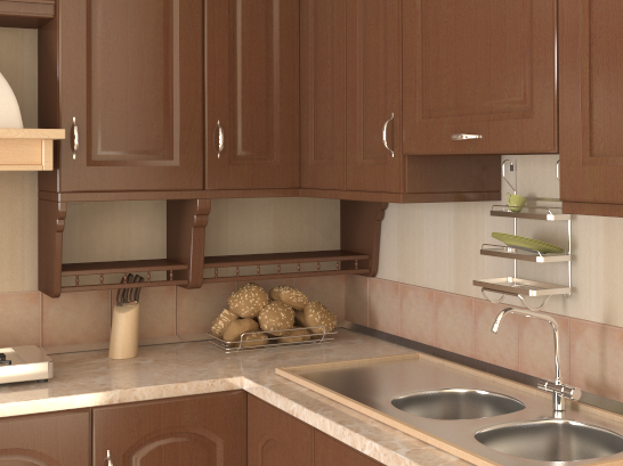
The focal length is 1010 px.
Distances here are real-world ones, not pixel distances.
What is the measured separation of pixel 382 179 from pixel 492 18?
23.4 inches

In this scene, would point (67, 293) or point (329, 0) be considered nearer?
point (329, 0)

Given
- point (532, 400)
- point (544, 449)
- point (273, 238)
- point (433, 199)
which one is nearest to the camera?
point (544, 449)

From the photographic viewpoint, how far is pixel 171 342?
3.19m

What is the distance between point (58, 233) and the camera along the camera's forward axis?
110 inches

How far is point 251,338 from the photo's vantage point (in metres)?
3.06

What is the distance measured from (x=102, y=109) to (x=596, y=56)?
1448mm

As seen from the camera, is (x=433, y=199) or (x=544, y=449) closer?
(x=544, y=449)

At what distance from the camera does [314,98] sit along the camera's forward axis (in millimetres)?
2958

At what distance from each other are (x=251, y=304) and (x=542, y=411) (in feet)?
3.60

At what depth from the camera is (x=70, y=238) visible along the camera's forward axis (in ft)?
10.1

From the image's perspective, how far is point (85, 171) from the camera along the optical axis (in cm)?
277

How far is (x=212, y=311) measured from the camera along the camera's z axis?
326 centimetres

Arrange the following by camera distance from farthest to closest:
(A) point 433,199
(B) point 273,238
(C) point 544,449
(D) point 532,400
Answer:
(B) point 273,238 → (A) point 433,199 → (D) point 532,400 → (C) point 544,449

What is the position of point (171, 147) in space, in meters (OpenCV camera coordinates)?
(-0.39, -0.24, 2.88)

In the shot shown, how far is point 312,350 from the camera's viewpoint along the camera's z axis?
304 centimetres

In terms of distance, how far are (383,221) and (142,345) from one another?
836 mm

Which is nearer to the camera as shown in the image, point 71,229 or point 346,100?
point 346,100

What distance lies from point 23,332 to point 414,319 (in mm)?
1142

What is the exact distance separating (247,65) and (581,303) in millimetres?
1207

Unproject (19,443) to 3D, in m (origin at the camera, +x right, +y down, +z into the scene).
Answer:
(-0.68, 0.49, 2.45)

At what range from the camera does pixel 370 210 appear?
3248 mm

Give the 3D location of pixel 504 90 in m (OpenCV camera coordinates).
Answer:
(0.41, -0.30, 2.10)
